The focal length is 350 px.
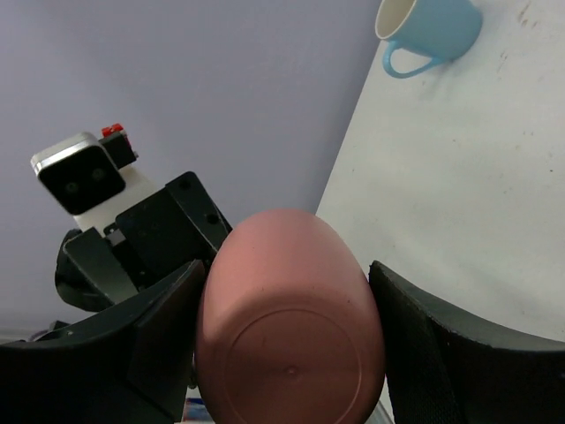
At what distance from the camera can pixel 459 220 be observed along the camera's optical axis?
38.2 cm

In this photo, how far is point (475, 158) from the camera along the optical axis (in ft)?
1.246

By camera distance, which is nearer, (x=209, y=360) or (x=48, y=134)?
(x=209, y=360)

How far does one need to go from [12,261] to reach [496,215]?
0.794 meters

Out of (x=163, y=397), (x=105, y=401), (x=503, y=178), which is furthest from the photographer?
(x=503, y=178)

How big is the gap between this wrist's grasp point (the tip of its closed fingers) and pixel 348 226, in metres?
0.460

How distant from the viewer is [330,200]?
2.217 feet

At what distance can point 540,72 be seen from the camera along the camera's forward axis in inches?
12.94

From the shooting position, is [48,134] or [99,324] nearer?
[99,324]

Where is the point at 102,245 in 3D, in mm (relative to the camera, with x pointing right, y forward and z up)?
(-114, 211, -17)

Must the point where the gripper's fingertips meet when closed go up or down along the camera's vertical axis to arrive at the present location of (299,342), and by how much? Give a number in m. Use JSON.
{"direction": "down", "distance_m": 0.019}

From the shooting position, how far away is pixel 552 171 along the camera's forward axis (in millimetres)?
300

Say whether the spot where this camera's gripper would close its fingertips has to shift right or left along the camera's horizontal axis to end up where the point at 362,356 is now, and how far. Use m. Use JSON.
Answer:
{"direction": "right", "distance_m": 0.023}

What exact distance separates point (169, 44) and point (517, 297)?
612 millimetres

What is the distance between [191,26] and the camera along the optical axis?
581mm

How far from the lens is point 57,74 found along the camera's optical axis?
0.557 m

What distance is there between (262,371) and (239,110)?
0.609 metres

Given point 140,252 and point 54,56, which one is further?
point 54,56

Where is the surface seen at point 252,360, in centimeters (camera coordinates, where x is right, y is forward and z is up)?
(-1.1, 10.2, -4.2)

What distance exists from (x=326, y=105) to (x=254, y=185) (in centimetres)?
21.5

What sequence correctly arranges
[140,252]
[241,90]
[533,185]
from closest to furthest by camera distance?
1. [140,252]
2. [533,185]
3. [241,90]

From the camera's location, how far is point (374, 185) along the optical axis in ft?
1.800

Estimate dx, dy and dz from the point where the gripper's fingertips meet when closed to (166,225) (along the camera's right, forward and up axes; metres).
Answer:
(-0.081, 0.083, 0.012)

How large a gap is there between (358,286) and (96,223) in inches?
7.91

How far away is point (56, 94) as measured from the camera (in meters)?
0.567

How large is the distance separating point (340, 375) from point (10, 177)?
71.0 centimetres

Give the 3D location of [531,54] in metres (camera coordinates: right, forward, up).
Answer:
(0.241, 0.342, 0.163)
